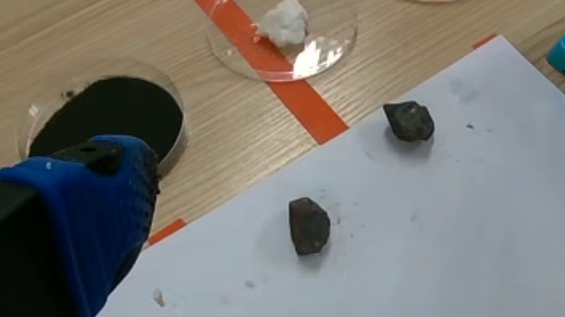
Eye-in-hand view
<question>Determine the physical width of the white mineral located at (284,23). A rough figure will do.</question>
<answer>3 cm.</answer>
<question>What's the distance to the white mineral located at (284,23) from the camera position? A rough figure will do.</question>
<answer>37 cm.</answer>
